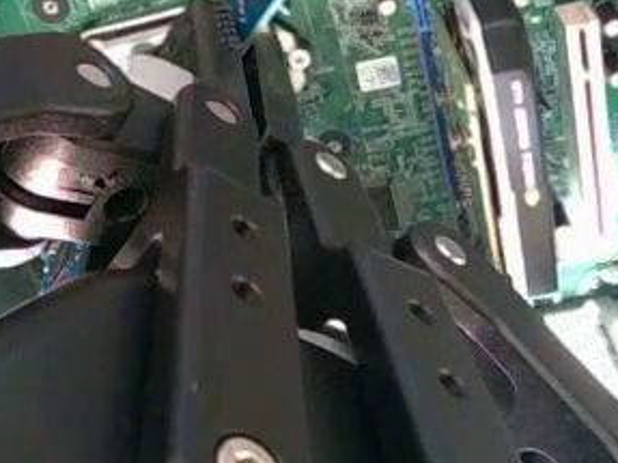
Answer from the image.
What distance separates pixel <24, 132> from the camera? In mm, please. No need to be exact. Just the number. 100
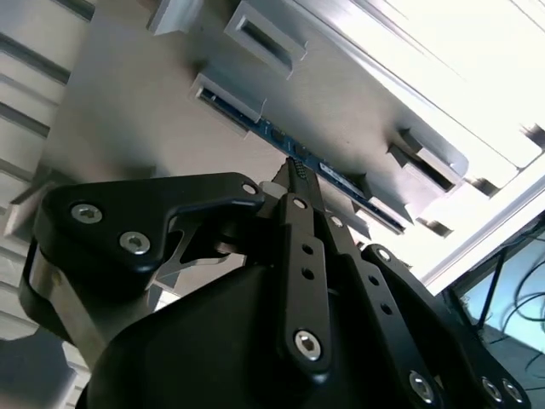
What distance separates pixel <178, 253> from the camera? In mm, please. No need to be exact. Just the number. 101
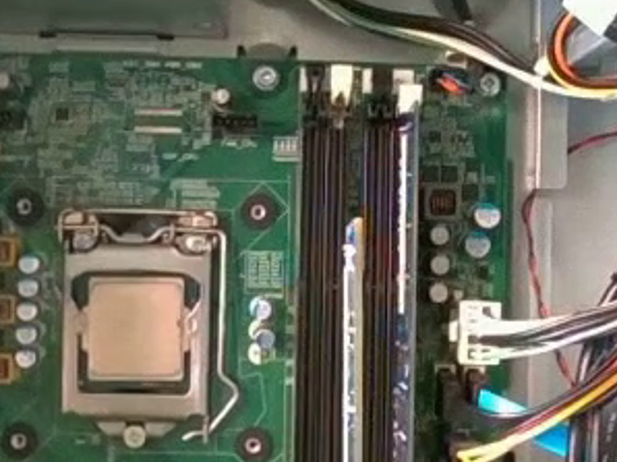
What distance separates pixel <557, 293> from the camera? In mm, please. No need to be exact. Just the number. 286
